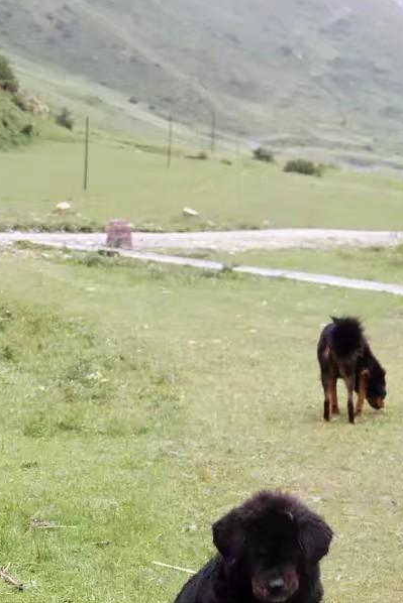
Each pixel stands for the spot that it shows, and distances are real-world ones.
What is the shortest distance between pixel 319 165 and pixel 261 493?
2499 inches

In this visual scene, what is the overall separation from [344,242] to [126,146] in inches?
1198

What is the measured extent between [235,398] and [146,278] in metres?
11.5

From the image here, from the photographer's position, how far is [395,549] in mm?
8876

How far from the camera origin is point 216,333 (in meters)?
19.3

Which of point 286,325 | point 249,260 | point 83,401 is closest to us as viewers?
point 83,401

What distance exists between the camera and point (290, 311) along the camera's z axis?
74.5ft

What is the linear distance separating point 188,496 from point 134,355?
255 inches

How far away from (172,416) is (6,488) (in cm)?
355

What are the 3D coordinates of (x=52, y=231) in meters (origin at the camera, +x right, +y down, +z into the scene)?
(-4.53, -2.12, 34.15)

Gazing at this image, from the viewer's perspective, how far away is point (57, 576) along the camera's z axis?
7645 mm

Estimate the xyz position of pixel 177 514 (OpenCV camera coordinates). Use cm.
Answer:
(-20, 180, 931)

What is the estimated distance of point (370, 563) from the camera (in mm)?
8497

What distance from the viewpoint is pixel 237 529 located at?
501 centimetres

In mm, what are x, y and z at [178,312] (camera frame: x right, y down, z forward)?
(-444, 205, 21435)

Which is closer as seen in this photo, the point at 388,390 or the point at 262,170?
the point at 388,390

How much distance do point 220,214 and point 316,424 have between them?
30.1 m

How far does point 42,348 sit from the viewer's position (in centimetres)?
1602

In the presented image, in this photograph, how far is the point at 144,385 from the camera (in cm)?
1435

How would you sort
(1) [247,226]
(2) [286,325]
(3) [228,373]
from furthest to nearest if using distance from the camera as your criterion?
(1) [247,226], (2) [286,325], (3) [228,373]

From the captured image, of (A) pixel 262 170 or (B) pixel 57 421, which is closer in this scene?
(B) pixel 57 421

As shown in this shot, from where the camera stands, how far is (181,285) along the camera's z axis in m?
25.1

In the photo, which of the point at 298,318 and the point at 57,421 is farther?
the point at 298,318
